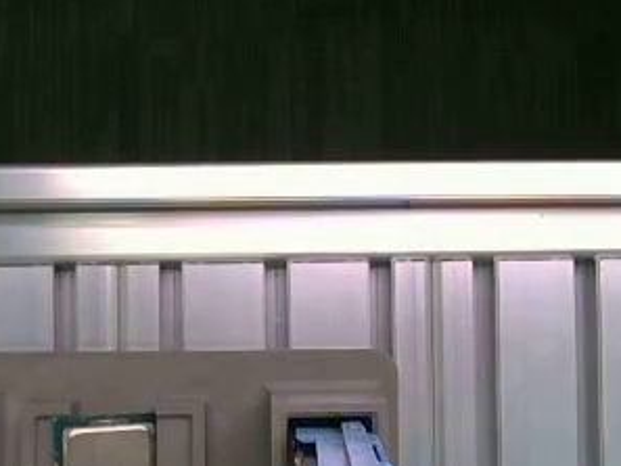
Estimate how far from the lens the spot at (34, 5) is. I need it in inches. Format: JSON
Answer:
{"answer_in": 43.8}
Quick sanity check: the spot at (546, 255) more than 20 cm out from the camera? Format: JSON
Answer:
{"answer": true}
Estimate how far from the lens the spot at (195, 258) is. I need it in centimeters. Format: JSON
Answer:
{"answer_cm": 31.2}
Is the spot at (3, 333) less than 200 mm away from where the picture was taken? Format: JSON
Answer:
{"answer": false}
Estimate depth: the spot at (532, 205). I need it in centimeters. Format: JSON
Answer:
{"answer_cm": 32.1}
